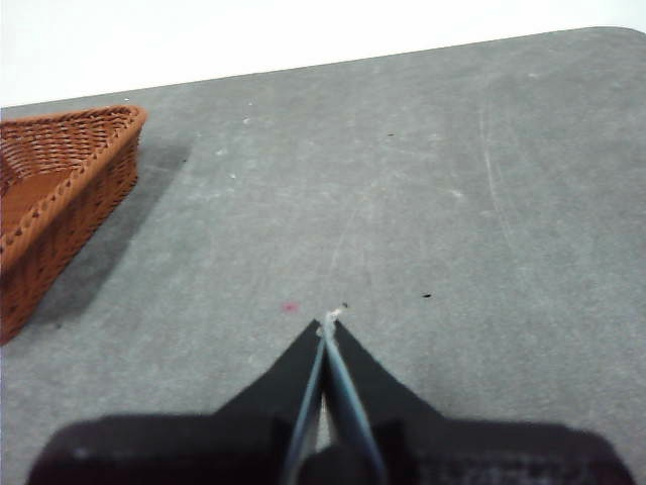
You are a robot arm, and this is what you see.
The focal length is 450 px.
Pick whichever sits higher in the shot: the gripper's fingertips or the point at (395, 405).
In the shot, the gripper's fingertips appear higher than the point at (395, 405).
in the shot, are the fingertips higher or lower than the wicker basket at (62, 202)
The fingertips are lower in the shot.
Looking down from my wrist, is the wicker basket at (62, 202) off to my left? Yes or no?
yes
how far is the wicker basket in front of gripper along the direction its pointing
Around 19.1 cm to go.
